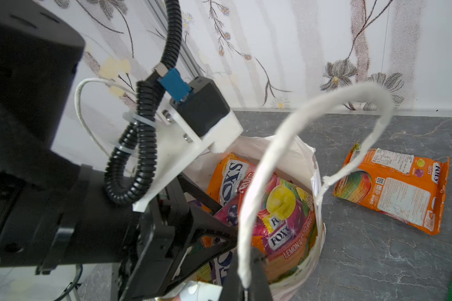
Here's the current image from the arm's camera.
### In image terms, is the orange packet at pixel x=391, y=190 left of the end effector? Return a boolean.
False

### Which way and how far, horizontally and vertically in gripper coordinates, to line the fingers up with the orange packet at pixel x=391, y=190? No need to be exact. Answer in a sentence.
The alignment correction needed for the orange packet at pixel x=391, y=190 in the tool frame is 0.26 m to the right and 0.11 m down.

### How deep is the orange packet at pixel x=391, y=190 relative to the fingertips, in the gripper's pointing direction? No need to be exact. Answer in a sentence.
The approach-axis offset between the TCP and the orange packet at pixel x=391, y=190 is 0.19 m.

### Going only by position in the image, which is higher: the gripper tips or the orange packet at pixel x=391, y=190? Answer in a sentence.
The orange packet at pixel x=391, y=190 is higher in the image.

